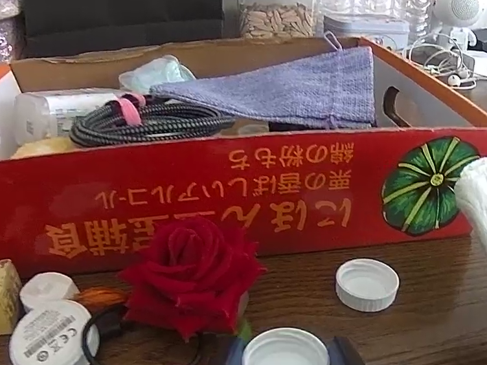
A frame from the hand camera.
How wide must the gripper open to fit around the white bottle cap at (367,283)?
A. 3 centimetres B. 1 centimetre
A.

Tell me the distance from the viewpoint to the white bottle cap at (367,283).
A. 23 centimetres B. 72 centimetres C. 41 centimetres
A.

